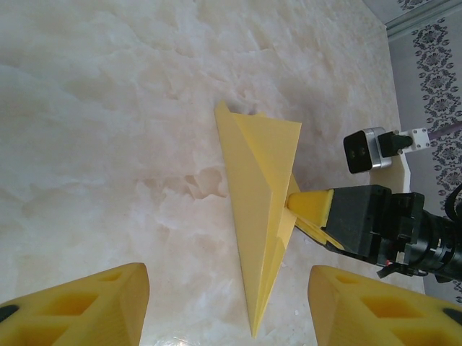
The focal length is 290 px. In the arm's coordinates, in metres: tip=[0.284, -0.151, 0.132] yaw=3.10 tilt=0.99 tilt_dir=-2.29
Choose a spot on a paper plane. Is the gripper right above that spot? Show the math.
Paper plane: at (263, 195)
Going straight down, the gripper lands at: (96, 263)
Gap right in the picture ≈ 0.112 m
Gap up in the picture ≈ 0.053 m
Picture right, in the arm's axes = (cos(yaw), sin(yaw)) = (cos(3.10), sin(3.10)) = (-0.999, 0.042)
Picture up, in the arm's axes = (-sin(yaw), cos(yaw)) = (-0.042, -0.999)
Move = gap right × picture right + gap up × picture up = 0.112 × (-0.999, 0.042) + 0.053 × (-0.042, -0.999) = (-0.114, -0.048) m
New position = tip + move = (0.284, -0.151) + (-0.114, -0.048) = (0.170, -0.199) m
Distance to move = √((-0.114)² + (-0.048)²) = 0.124 m
Lined up (within 0.02 m)? 0.124 ≥ 0.02, so no
